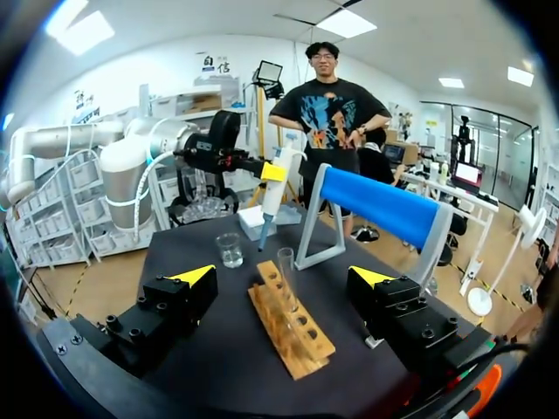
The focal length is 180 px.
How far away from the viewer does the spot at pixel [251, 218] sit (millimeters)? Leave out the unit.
632

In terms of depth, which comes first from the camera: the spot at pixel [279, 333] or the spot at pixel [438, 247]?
spot at pixel [438, 247]

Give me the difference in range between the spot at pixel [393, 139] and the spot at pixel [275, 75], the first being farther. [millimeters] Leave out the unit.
1750

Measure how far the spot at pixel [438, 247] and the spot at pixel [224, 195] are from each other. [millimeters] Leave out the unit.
1631

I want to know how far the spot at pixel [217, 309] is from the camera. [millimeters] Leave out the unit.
351

